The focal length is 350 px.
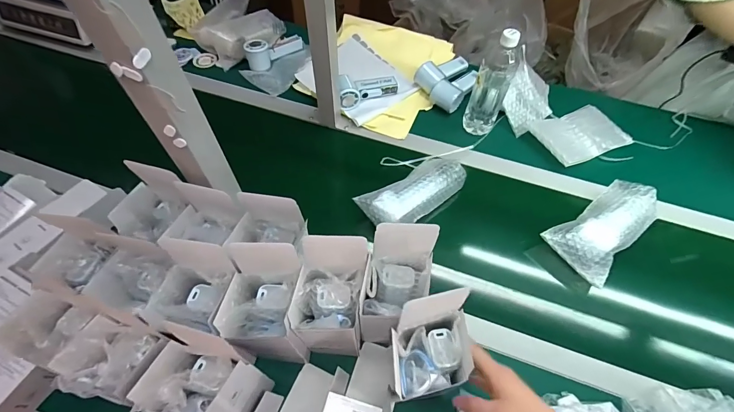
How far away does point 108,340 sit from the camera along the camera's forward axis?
35.3cm

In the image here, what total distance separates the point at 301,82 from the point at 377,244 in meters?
0.573

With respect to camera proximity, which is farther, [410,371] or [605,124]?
[605,124]

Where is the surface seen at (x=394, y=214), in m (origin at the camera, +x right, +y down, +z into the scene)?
(0.048, 0.015, 0.602)

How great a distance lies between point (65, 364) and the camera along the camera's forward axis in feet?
1.168

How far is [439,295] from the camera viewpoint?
1.246ft

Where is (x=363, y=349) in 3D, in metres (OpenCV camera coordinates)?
(-0.006, 0.217, 0.532)

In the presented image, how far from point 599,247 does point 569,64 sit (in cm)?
109.4

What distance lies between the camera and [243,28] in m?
0.882

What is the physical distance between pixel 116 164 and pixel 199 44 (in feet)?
3.682

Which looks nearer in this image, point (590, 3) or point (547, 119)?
point (547, 119)

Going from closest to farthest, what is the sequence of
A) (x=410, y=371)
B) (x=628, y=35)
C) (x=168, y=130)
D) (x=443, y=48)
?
1. (x=168, y=130)
2. (x=410, y=371)
3. (x=443, y=48)
4. (x=628, y=35)

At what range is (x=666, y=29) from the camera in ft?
4.863

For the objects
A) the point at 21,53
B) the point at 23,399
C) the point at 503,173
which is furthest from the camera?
the point at 21,53

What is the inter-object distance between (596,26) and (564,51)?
0.145 m

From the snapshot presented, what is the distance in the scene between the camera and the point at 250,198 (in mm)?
404

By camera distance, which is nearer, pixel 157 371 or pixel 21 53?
pixel 157 371

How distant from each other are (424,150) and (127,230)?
548 millimetres

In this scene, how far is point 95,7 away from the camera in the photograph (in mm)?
241

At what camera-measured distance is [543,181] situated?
703 mm

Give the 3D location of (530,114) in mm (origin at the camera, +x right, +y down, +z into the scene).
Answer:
(360, -201, 774)

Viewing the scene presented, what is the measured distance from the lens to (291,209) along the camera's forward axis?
0.403 meters

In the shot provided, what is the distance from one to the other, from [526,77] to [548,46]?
1103mm
